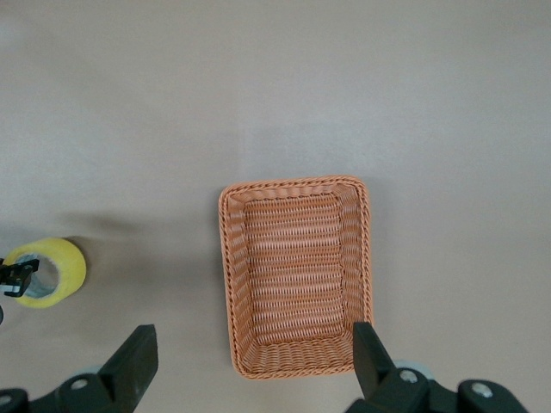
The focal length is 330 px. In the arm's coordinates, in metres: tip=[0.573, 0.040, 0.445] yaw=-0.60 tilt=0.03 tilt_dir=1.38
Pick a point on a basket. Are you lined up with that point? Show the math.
Basket: pixel (295, 234)
Spot straight below the gripper: (272, 220)
Error right in the picture ≈ 0.041 m
Error up in the picture ≈ -0.026 m
Picture right, in the arm's axes = (cos(yaw), sin(yaw)) = (cos(-0.60), sin(-0.60)) = (0.825, -0.565)
Picture up, in the arm's axes = (-sin(yaw), cos(yaw)) = (0.565, 0.825)
Move = error right · picture right + error up · picture up = 0.041 · (0.825, -0.565) + (-0.026) · (0.565, 0.825) = (0.019, -0.045) m
New position = tip + move = (0.573, 0.040) + (0.019, -0.045) = (0.592, -0.005) m
Distance to move = √(0.019² + (-0.045)²) = 0.049 m
Lined up (within 0.02 m)? 0.049 ≥ 0.02, so no
